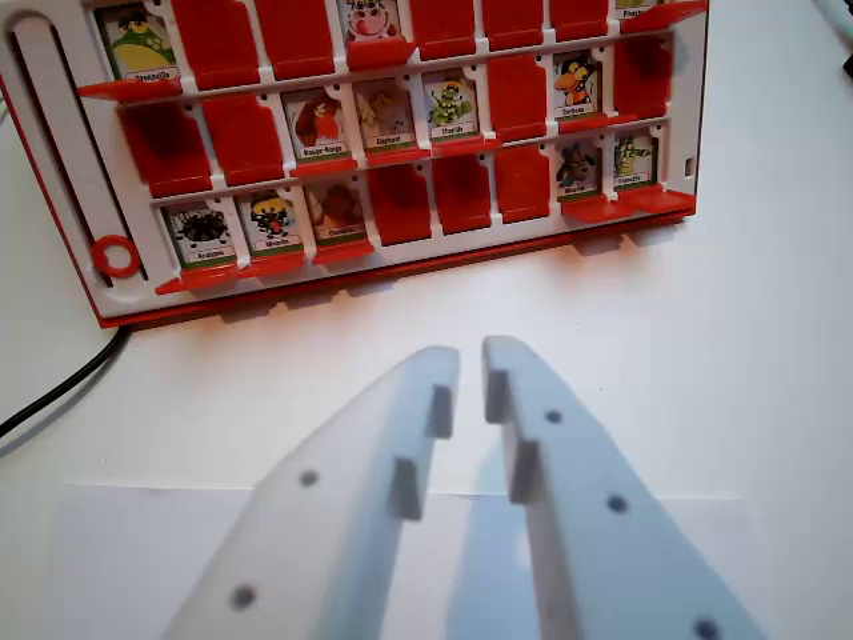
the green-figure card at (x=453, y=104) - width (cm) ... 2.3
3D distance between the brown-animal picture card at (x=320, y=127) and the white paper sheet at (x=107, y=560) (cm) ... 20.6
